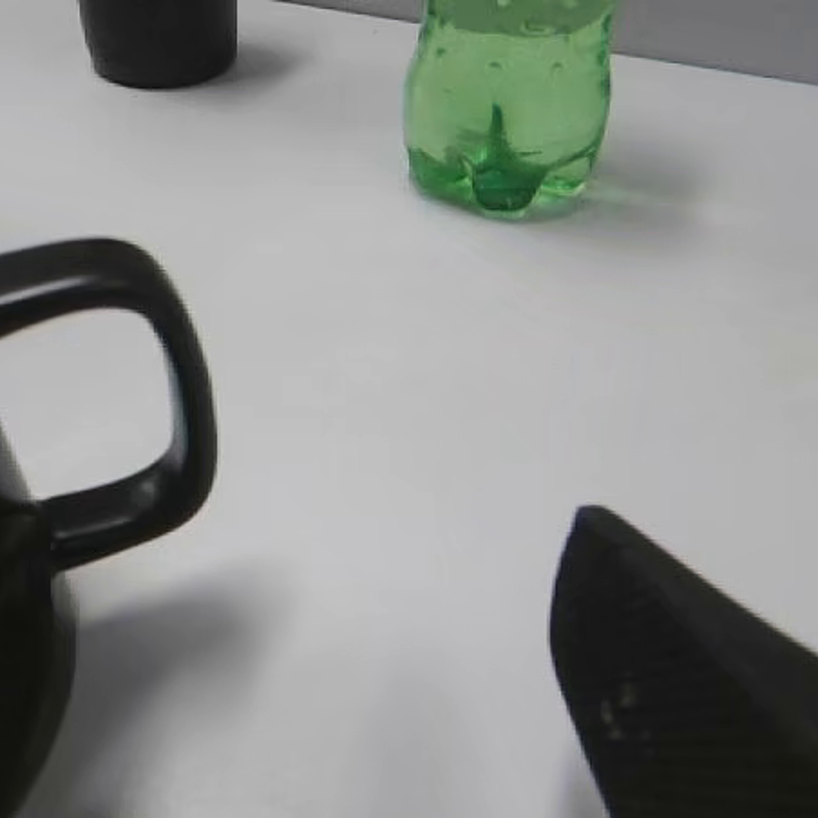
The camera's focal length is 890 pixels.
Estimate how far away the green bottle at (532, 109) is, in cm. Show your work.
Physical span ~ 6.0 cm
Edge pixels: (404, 104), (608, 112)
Span in pixels = sqrt((608 - 404)**2 + (112 - 104)**2) = 204 px
Distance = focal length * physical span / span in pixels = 890 * 6.0 / 204 = 26.2 cm
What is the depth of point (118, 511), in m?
0.14
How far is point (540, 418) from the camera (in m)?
0.20
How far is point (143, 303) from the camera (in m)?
0.12
